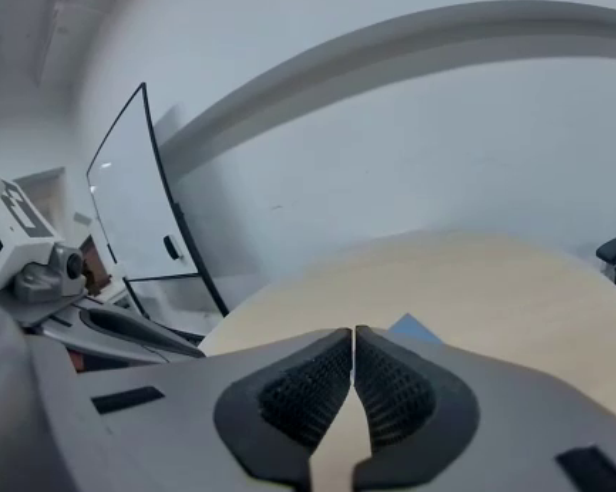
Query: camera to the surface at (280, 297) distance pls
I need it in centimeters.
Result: 70.3 centimeters
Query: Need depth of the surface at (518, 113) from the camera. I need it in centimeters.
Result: 44.3 centimeters
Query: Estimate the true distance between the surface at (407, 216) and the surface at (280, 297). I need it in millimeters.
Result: 565 millimeters
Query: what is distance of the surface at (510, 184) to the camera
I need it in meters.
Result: 0.559 meters
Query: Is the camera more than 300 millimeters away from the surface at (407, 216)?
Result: yes
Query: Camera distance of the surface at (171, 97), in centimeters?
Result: 86.6 centimeters
